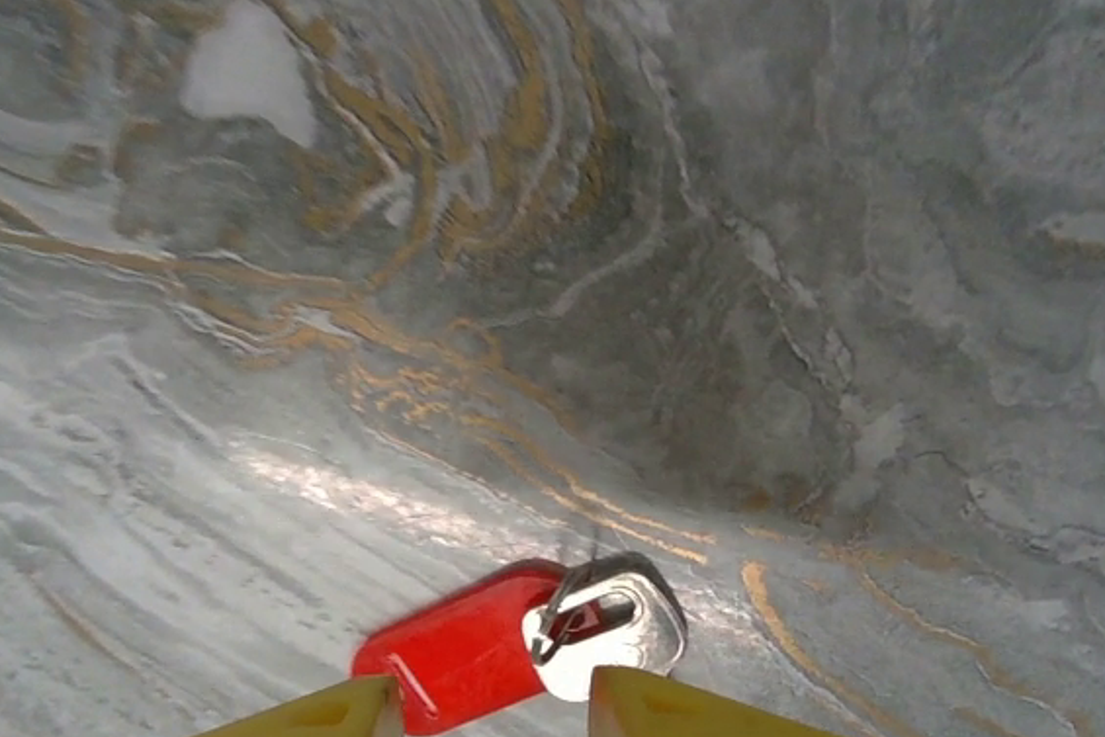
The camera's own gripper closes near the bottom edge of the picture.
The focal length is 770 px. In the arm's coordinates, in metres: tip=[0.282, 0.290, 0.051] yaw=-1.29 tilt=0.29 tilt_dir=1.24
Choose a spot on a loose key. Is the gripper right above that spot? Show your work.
Loose key: pixel (458, 653)
Going straight down, the gripper lands at: (543, 580)
Gap right in the image ≈ -0.014 m
Gap up in the image ≈ -0.016 m
Image right, in the arm's axes = (cos(yaw), sin(yaw)) = (cos(-1.29), sin(-1.29)) = (0.277, -0.961)
Image up, in the arm's axes = (-sin(yaw), cos(yaw)) = (0.961, 0.277)
Move = gap right × image right + gap up × image up = -0.014 × (0.277, -0.961) + (-0.016) × (0.961, 0.277) = (-0.019, 0.009) m
Target = tip + move = (0.282, 0.290) + (-0.019, 0.009) = (0.263, 0.299) m
Length of the move = √((-0.019)² + 0.009²) = 0.021 m
Lined up (within 0.02 m)? 0.021 ≥ 0.02, so no
